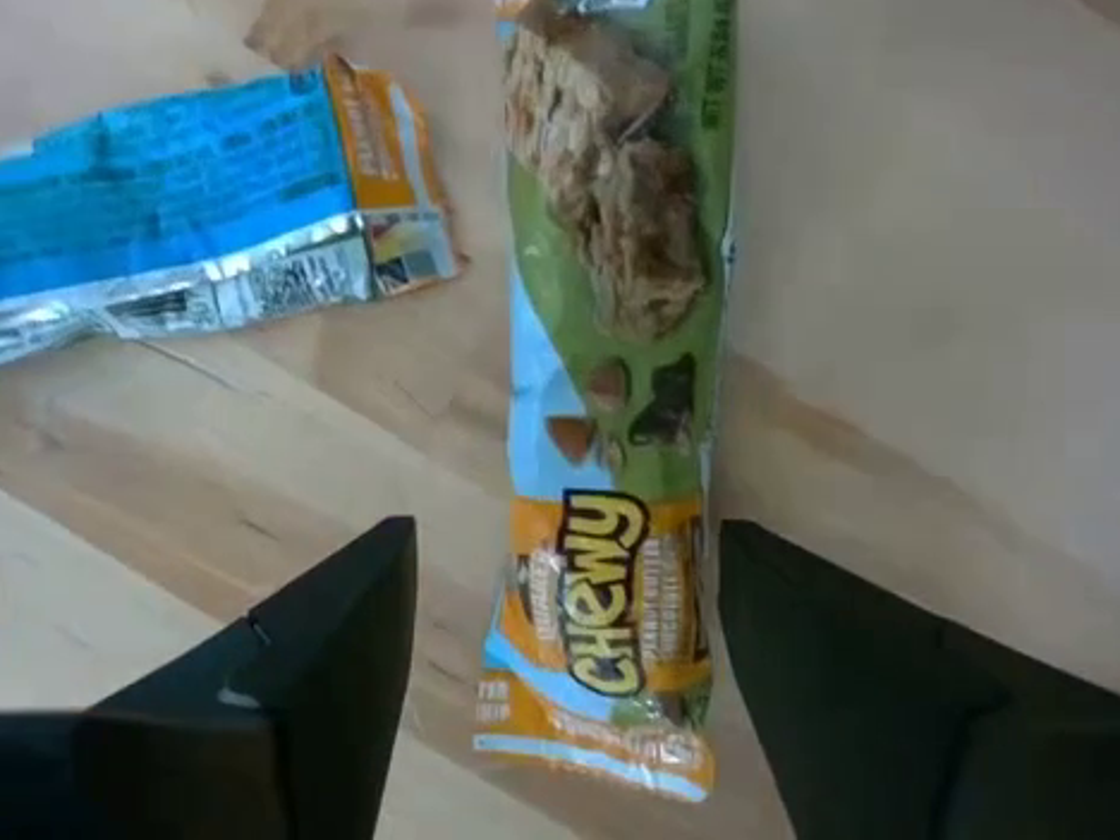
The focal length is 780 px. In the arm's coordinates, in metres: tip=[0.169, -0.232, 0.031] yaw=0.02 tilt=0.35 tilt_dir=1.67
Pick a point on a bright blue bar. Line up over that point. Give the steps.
Bright blue bar: pixel (63, 245)
Spot straight below the gripper: (565, 540)
Gap right in the image ≈ -0.077 m
Gap up in the image ≈ 0.047 m
Image right, in the arm's axes = (cos(yaw), sin(yaw)) = (cos(0.02), sin(0.02)) = (1.000, 0.020)
Image up, in the arm's axes = (-sin(yaw), cos(yaw)) = (-0.020, 1.000)
Move = gap right × image right + gap up × image up = -0.077 × (1.000, 0.020) + 0.047 × (-0.020, 1.000) = (-0.078, 0.045) m
Target = tip + move = (0.169, -0.232) + (-0.078, 0.045) = (0.091, -0.187) m
Distance to move = √((-0.078)² + 0.045²) = 0.090 m
Already lined up (within 0.02 m)? 0.090 ≥ 0.02, so no
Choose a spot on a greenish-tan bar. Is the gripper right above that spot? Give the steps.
Greenish-tan bar: pixel (616, 338)
Spot straight below the gripper: (565, 540)
Gap right in the image ≈ 0.008 m
Gap up in the image ≈ 0.031 m
Image right, in the arm's axes = (cos(yaw), sin(yaw)) = (cos(0.02), sin(0.02)) = (1.000, 0.020)
Image up, in the arm's axes = (-sin(yaw), cos(yaw)) = (-0.020, 1.000)
Move = gap right × image right + gap up × image up = 0.008 × (1.000, 0.020) + 0.031 × (-0.020, 1.000) = (0.007, 0.031) m
Target = tip + move = (0.169, -0.232) + (0.007, 0.031) = (0.176, -0.201) m
Distance to move = √(0.007² + 0.031²) = 0.032 m
Lined up (within 0.02 m)? 0.032 ≥ 0.02, so no
